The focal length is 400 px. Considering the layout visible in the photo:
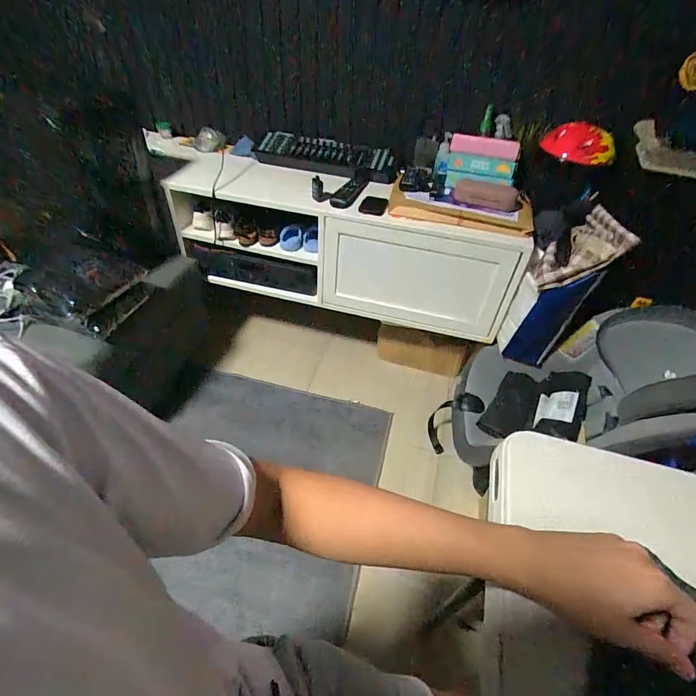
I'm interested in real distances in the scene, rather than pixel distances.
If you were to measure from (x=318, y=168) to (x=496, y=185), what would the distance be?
572mm

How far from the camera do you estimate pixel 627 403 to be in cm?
90.9

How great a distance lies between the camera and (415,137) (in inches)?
50.80

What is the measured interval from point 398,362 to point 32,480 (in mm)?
1419

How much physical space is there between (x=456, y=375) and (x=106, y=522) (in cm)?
137.1

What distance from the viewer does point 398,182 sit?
1.218m

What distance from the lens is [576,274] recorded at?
0.977 metres

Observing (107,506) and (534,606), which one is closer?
(107,506)

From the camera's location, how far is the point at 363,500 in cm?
37.9

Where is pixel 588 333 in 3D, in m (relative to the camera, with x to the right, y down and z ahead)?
(0.699, -0.041, 1.150)

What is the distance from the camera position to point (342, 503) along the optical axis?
380 mm

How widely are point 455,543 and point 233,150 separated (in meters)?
1.412

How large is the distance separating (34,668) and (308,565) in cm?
91.6

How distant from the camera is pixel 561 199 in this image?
1.111 m

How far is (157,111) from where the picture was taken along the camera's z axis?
153.3cm

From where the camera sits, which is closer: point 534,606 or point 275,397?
point 534,606

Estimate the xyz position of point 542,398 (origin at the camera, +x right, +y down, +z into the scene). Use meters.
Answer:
(0.575, 0.149, 1.168)

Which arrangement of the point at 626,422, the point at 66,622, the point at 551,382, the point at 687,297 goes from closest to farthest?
the point at 66,622, the point at 626,422, the point at 687,297, the point at 551,382

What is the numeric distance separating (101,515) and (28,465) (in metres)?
0.054

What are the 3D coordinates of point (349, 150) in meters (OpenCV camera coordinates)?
(0.004, -0.623, 1.249)

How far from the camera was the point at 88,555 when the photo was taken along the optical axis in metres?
0.222

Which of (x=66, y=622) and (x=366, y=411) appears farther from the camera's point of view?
(x=366, y=411)

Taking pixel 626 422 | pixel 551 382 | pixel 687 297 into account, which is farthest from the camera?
pixel 551 382
